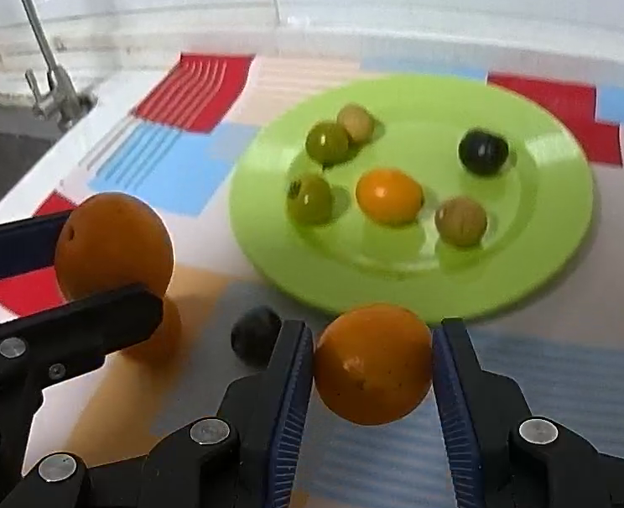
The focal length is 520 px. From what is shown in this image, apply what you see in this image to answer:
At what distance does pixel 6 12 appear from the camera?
54.3cm

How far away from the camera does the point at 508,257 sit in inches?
9.82

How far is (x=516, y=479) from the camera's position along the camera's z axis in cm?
7.3

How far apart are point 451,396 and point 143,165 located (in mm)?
333

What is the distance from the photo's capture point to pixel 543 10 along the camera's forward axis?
1.048ft

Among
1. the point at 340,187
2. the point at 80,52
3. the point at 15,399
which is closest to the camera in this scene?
the point at 15,399

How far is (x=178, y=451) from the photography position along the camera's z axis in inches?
3.07

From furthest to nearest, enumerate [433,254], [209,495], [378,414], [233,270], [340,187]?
[340,187]
[233,270]
[433,254]
[378,414]
[209,495]

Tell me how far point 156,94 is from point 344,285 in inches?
10.89

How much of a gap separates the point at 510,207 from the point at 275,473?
0.24 meters

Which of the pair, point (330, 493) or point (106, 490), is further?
point (330, 493)

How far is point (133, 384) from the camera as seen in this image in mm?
251

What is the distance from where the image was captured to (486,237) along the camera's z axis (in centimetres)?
26.8

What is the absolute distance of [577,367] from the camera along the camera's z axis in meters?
0.21

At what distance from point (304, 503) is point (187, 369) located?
91 mm

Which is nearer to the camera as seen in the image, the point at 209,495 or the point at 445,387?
the point at 209,495

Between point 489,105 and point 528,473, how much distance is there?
1.005 feet

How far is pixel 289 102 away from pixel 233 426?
347 millimetres

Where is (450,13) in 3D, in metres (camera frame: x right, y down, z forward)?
(0.104, -0.182, 0.353)

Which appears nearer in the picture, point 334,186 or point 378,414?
point 378,414

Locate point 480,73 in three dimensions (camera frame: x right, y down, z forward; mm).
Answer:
(126, -135, 357)

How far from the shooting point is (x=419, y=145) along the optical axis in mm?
330

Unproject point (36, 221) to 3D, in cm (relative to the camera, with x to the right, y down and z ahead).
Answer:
(-9.2, -0.8, 15.5)
